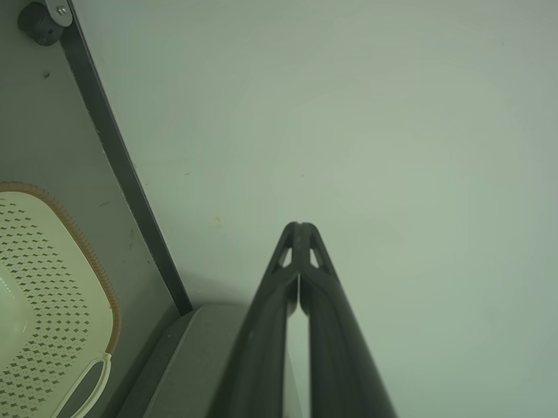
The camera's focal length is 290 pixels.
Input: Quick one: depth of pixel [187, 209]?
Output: The depth is 26.9 inches.
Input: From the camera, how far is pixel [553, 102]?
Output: Pixel [553, 102] sits about 17.4 inches away.
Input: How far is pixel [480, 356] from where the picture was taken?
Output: The depth is 29.7 inches.
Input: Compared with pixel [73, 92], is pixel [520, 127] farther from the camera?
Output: no
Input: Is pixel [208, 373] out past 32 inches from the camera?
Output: no
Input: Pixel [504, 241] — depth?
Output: About 22.8 inches.
